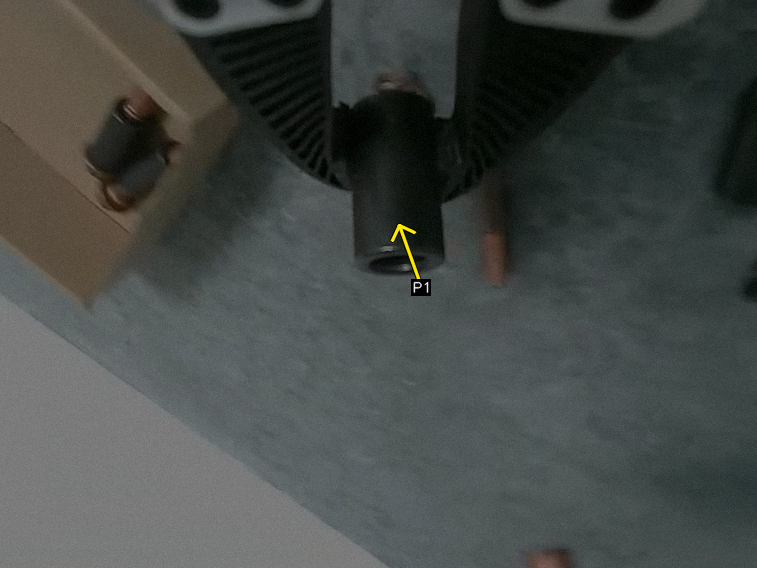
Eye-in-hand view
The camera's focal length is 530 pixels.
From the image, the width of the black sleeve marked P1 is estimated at 2.0 cm.
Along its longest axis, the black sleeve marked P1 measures 4.1 cm.
